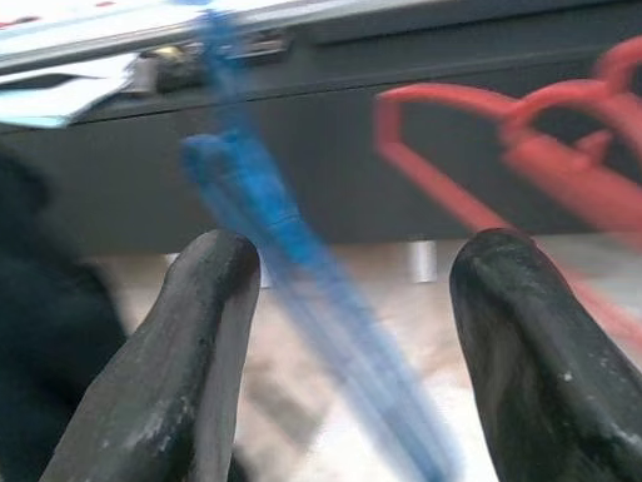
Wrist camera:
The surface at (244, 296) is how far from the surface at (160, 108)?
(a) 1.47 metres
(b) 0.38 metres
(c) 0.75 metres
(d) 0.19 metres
c
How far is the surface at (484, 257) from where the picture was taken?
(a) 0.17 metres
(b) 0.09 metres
b
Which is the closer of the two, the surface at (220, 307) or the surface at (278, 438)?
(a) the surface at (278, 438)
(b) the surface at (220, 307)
b
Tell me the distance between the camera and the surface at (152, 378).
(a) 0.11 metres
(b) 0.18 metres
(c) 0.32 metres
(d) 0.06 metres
d
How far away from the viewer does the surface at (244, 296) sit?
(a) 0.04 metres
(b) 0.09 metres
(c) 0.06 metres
b
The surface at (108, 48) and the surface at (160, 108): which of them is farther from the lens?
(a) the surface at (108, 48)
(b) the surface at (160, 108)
b
